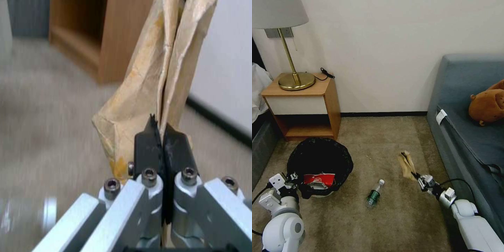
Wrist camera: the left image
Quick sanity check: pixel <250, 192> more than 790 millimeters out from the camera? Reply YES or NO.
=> NO
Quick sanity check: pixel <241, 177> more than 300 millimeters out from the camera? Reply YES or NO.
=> YES
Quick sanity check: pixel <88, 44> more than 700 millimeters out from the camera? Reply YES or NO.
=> YES
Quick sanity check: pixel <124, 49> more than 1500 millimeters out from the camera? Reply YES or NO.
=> NO
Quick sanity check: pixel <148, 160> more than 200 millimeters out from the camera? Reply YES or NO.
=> NO
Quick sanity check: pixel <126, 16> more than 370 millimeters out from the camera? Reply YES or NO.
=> YES
